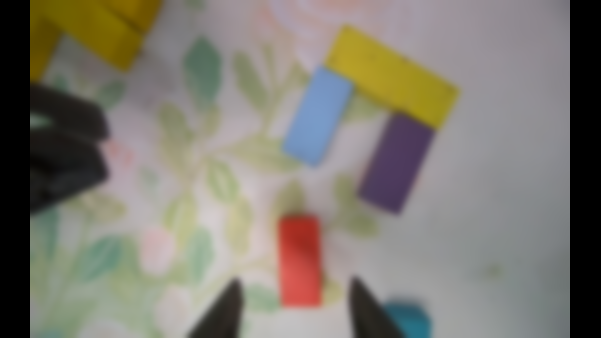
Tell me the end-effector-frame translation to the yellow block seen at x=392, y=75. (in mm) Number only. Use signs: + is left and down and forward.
[-64, -87, +78]
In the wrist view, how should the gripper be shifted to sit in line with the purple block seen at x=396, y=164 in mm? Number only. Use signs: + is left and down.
[-68, -37]
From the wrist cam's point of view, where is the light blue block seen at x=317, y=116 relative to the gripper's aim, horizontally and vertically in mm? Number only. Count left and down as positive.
[-14, -63]
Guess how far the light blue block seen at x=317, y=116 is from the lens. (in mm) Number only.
130
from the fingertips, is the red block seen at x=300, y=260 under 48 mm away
yes
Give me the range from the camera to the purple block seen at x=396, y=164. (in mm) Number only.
129
